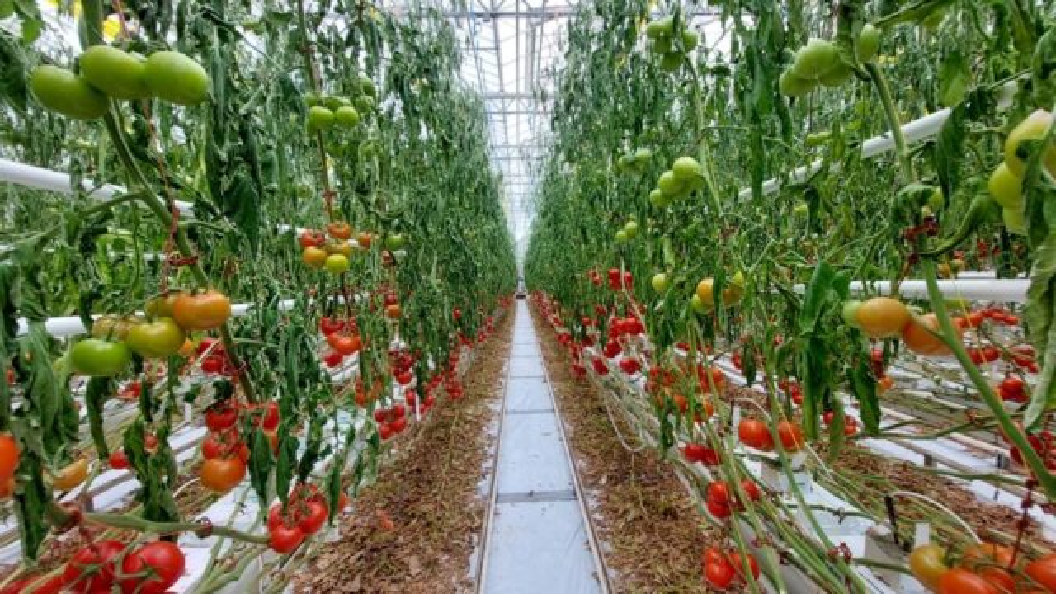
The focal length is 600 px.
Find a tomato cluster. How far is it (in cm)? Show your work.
Pixel: (119, 81)
Endpoints: (32, 88), (207, 75)
Apparent span = √((207 − 32)² + (88 − 75)²) = 175 px
Physical span ≈ 15.3 cm
Depth = focal length × physical span ÷ apparent span = 600 × 15.3 ÷ 175 = 52.5 cm
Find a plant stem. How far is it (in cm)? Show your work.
Pixel: (170, 527)
Endpoints: (84, 517), (266, 538)
Apparent span = √((266 − 84)² + (538 − 517)²) = 183 px
Physical span ≈ 21.8 cm
Depth = focal length × physical span ÷ apparent span = 600 × 21.8 ÷ 183 = 71.5 cm
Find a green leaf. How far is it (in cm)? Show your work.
Pixel: (32, 504)
Endpoints: (30, 452), (32, 561)
Apparent span = √((32 − 30)² + (561 − 452)²) = 109 px
Physical span ≈ 10.5 cm
Depth = focal length × physical span ÷ apparent span = 600 × 10.5 ÷ 109 = 57.8 cm
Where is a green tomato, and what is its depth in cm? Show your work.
Pixel: (66, 93)
Endpoints: (30, 75), (104, 113)
Apparent span = √((104 − 30)² + (113 − 75)²) = 83 px
Physical span ≈ 7.2 cm
Depth = focal length × physical span ÷ apparent span = 600 × 7.2 ÷ 83 = 52.0 cm
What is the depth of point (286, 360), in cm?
97.2
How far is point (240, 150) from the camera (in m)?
0.775
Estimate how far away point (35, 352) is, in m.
0.550
